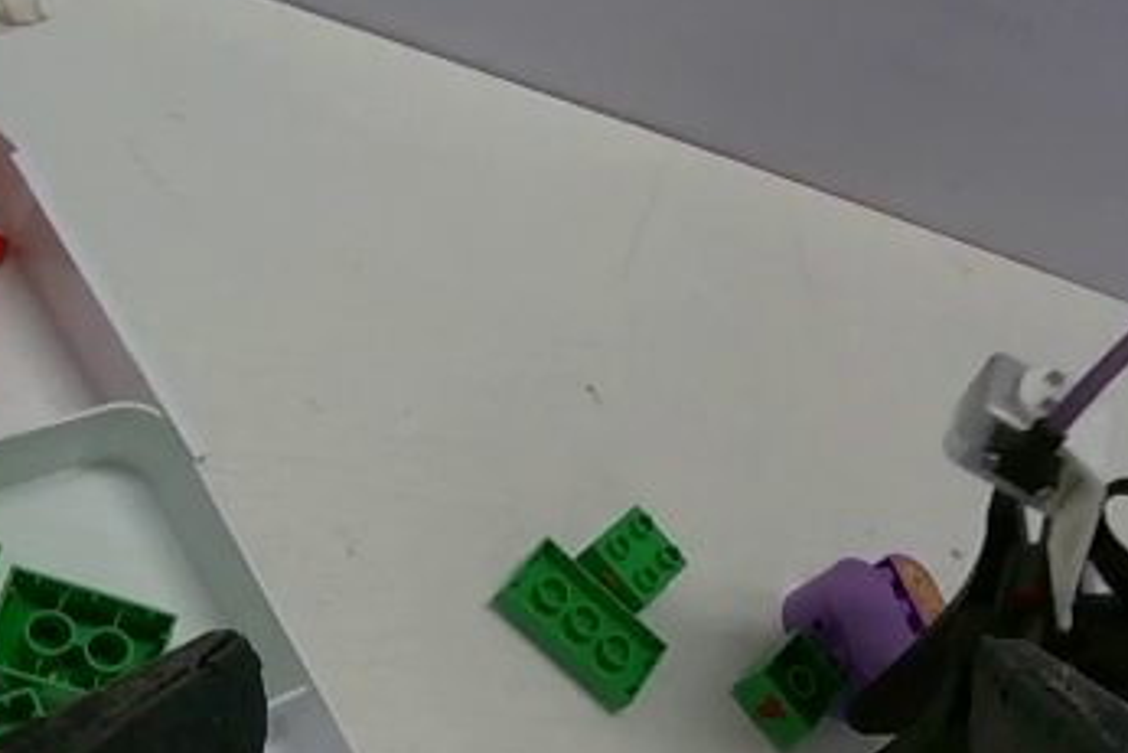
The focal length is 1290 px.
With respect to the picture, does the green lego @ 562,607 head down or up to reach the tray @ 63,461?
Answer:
up
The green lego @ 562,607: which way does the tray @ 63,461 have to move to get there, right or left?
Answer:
right
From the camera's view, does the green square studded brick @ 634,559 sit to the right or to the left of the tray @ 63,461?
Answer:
right
